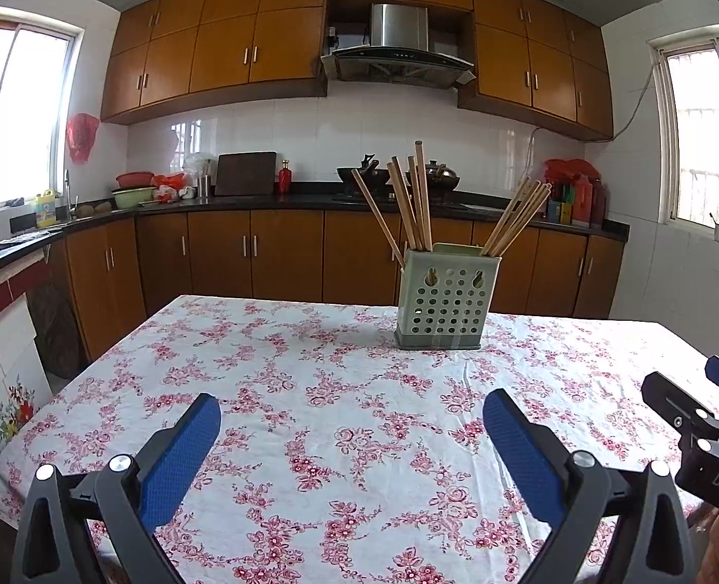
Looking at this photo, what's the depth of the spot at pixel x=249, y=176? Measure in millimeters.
1885
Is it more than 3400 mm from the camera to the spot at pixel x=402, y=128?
No.
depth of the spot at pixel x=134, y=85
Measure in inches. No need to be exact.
54
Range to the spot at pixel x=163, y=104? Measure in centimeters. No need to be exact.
150
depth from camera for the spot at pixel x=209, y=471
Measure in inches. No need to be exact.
8
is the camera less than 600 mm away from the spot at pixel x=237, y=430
Yes.
